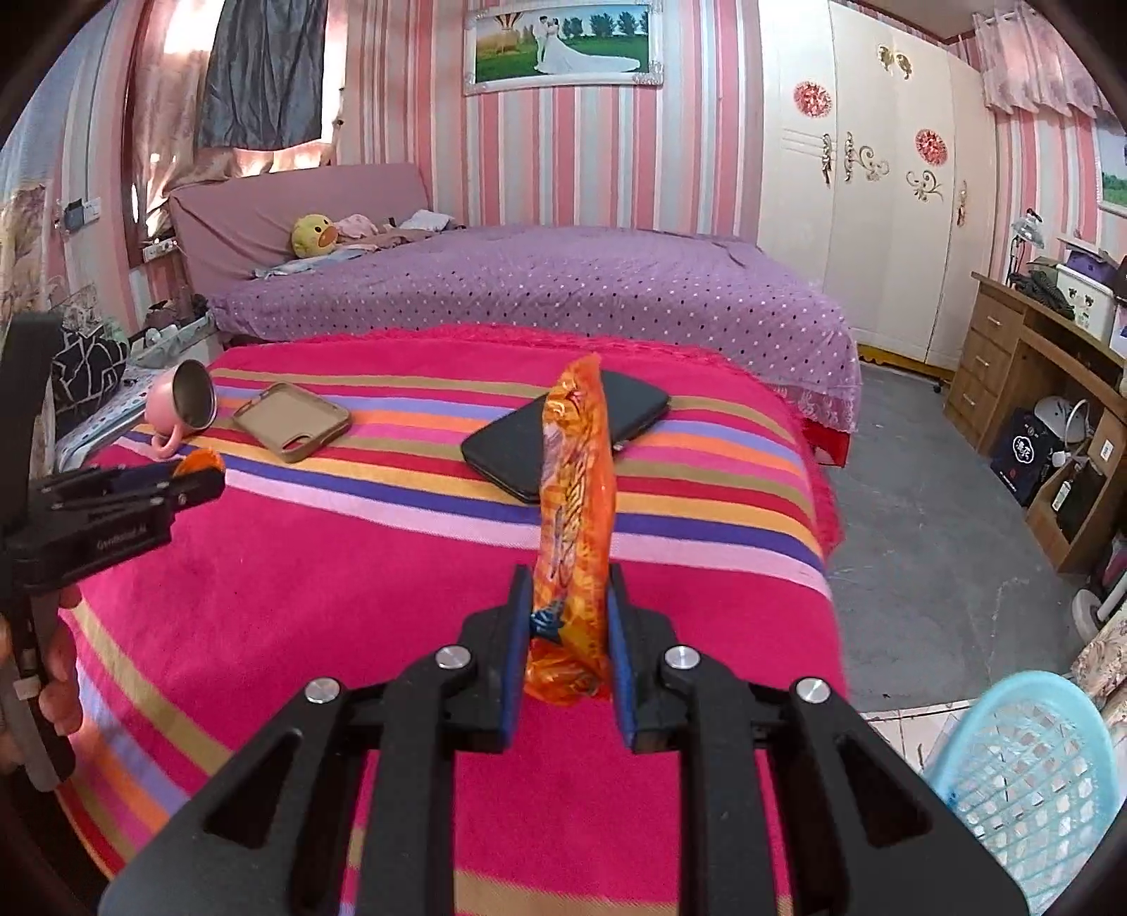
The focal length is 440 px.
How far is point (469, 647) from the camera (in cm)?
8.2
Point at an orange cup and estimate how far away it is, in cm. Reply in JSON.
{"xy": [201, 462], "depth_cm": 17.7}
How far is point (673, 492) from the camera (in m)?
0.26
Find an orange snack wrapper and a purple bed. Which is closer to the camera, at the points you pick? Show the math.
Orange snack wrapper: at (575, 508), depth ≈ 12.9 cm
Purple bed: at (564, 282), depth ≈ 96.0 cm
Comparison: 12.9 < 96.0
Answer: orange snack wrapper
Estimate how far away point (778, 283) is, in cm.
98.1
